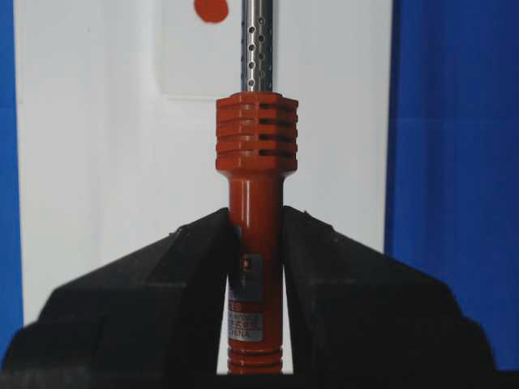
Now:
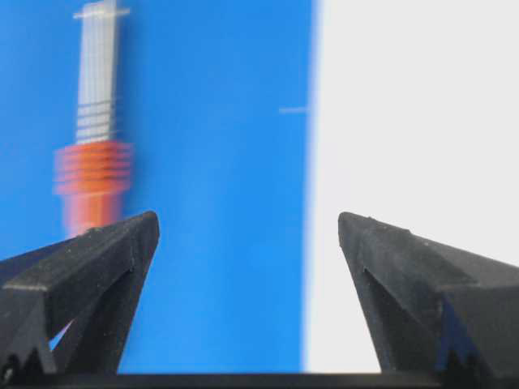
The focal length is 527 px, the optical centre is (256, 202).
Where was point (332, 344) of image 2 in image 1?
[33, 63]
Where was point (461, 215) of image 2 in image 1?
out of view
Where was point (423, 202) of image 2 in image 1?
out of view
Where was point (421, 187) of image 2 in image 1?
out of view
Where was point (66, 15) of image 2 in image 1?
out of view
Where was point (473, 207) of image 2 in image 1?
out of view
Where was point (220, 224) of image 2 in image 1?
out of view
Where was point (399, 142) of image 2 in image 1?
out of view
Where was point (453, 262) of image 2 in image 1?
on the gripper
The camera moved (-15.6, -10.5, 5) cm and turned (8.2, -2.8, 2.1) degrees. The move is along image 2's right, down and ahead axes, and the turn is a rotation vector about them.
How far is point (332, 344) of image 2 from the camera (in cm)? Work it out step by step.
Same point in image 1: (33, 63)
Lens distortion: small
With the camera's turn undone = (33, 63) rotated by (-8.2, 2.8, -2.1) degrees = (65, 150)
Shift in x = 65 - 332 = -267 px
Pixels from centre = 65 - 256 = -191 px
Depth = (focal length * move right - pixels from centre * move ahead) / shift = (527 * (-15.6) - (-191) * 5) / (-267) = (-8221.2 - (-955)) / (-267) = -7266.2 / (-267) = 27.2 cm
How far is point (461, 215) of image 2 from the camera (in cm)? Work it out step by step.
Same point in image 1: out of view, so can't triangulate
Depth by eye: about 28.2 cm
